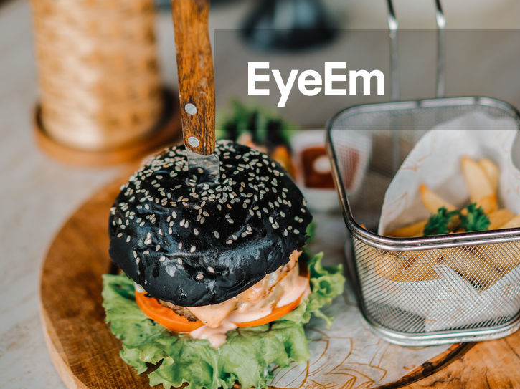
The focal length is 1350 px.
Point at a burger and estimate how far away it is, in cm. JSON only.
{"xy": [213, 271], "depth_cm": 64.1}
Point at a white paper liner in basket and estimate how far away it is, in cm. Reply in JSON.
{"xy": [452, 187], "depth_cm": 74.4}
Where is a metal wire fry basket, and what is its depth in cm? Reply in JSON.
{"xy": [437, 262], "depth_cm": 66.3}
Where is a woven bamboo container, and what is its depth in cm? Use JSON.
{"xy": [97, 52], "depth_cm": 81.5}
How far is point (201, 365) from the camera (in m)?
0.66
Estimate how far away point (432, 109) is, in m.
0.76
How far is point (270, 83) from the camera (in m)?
0.94
